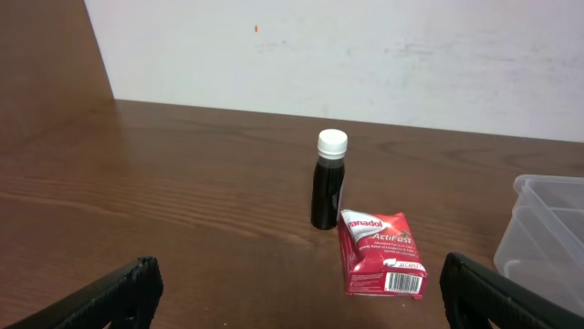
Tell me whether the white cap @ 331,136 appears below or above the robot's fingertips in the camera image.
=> above
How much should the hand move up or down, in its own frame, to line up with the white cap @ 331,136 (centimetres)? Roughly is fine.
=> 3 centimetres down
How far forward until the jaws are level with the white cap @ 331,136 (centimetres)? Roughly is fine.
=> 21 centimetres
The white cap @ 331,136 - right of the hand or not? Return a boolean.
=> true
